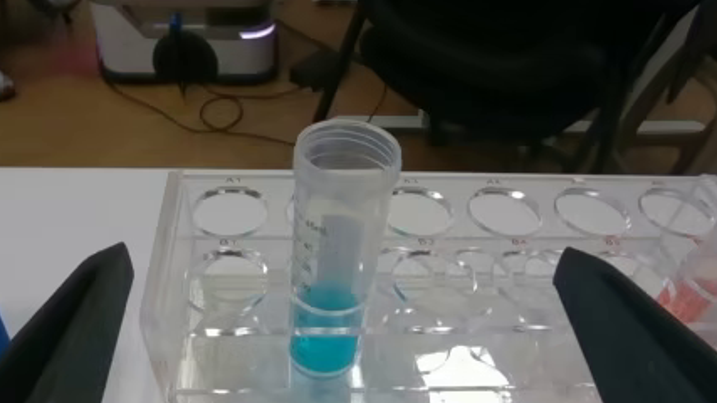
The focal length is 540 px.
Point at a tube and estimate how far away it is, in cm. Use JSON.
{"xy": [336, 261], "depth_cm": 16.6}
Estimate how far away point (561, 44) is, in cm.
78.6
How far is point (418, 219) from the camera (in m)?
0.222
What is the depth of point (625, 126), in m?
1.327
